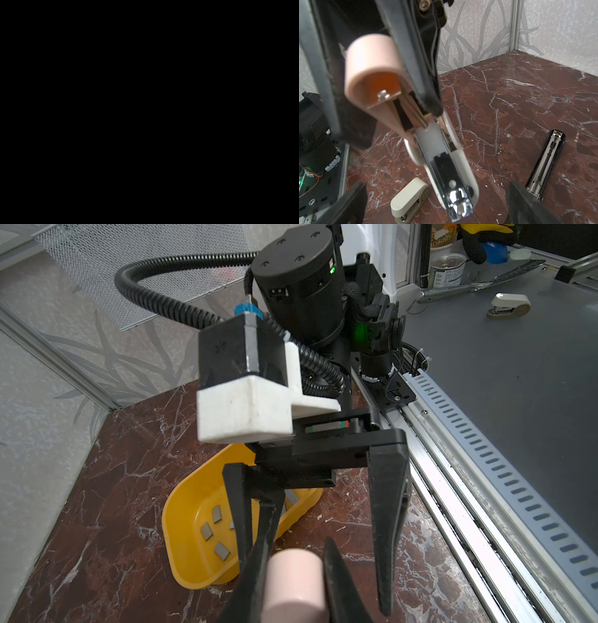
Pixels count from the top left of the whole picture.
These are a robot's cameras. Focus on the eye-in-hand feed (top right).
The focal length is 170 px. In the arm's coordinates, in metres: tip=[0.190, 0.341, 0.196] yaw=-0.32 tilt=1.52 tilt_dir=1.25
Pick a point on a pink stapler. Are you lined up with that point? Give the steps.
Pink stapler: at (369, 66)
Going straight down, the gripper lands at: (433, 189)
Gap right in the image ≈ -0.007 m
Gap up in the image ≈ -0.010 m (measured parallel to the ground, though from here the point appears above the landing spot)
Image right, in the arm's axes = (cos(yaw), sin(yaw)) = (cos(-0.32), sin(-0.32)) = (0.949, -0.315)
Image up, in the arm's axes = (-sin(yaw), cos(yaw)) = (0.315, 0.949)
Move = gap right * image right + gap up * image up = -0.007 * (0.949, -0.315) + (-0.010) * (0.315, 0.949) = (-0.010, -0.007) m
Goal = tip + move = (0.190, 0.341) + (-0.010, -0.007) = (0.180, 0.334) m
Length of the move = sqrt((-0.010)^2 + (-0.007)^2) = 0.012 m
Lined up (within 0.02 m)? 0.012 < 0.02, so yes
